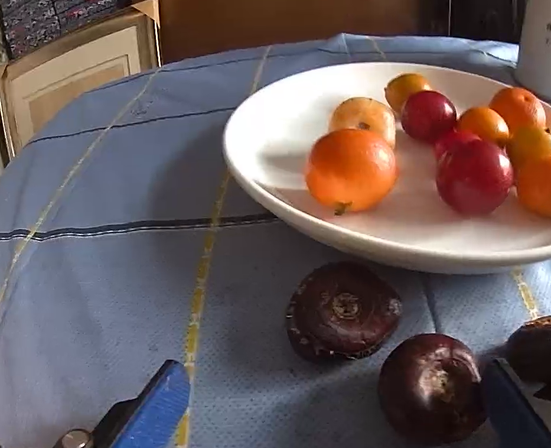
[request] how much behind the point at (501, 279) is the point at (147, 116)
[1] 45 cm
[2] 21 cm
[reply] 2
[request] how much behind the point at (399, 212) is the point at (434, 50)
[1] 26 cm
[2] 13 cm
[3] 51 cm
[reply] 1
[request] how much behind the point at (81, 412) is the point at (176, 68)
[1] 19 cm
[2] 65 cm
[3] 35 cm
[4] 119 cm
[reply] 3
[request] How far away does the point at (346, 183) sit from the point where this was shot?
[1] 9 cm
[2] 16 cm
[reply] 2
